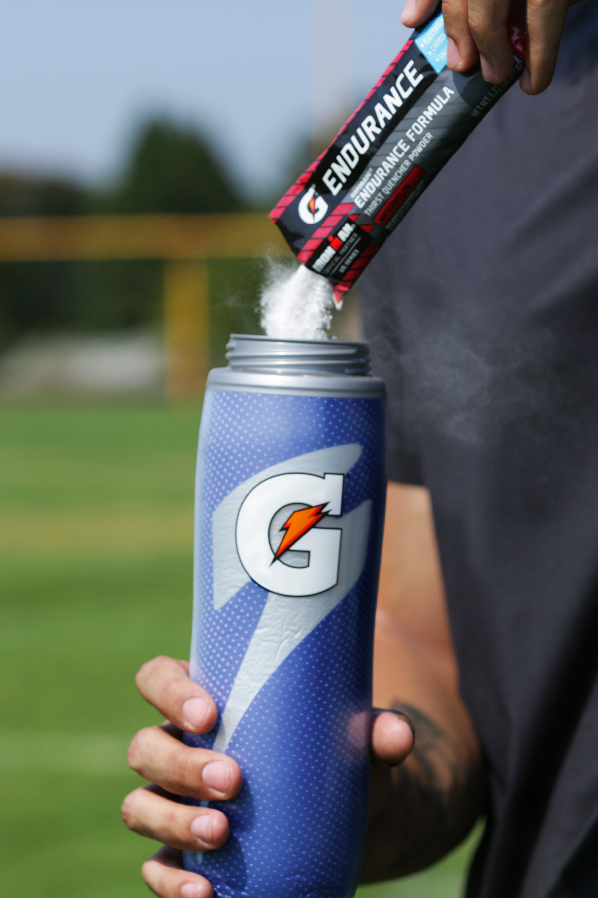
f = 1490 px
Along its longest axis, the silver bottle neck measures 6 centimetres.
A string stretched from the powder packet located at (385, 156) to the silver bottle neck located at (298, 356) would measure 9 centimetres.
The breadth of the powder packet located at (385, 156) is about 4 centimetres.
